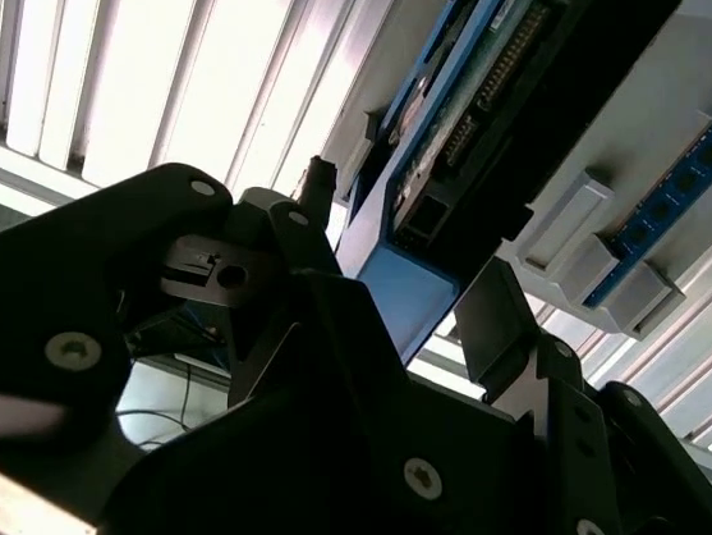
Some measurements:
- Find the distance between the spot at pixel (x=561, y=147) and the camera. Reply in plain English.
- The estimated depth of the spot at pixel (x=561, y=147) from the camera is 10.0 cm.
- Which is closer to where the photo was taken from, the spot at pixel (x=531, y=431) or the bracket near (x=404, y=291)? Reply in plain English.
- In the comparison between the spot at pixel (x=531, y=431) and the bracket near (x=404, y=291), the closer to the camera is the spot at pixel (x=531, y=431).
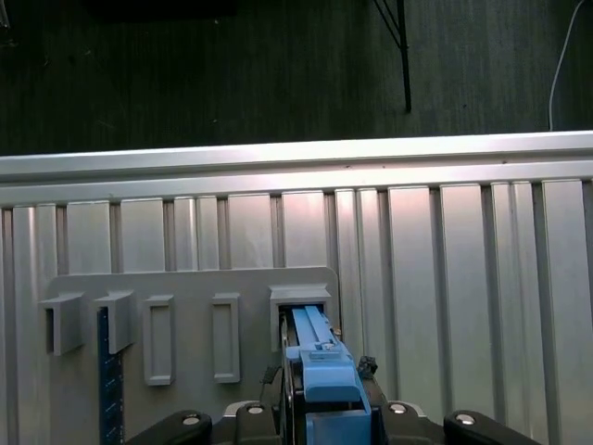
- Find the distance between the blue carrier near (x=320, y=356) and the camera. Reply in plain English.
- The estimated depth of the blue carrier near (x=320, y=356) from the camera is 12.6 cm.
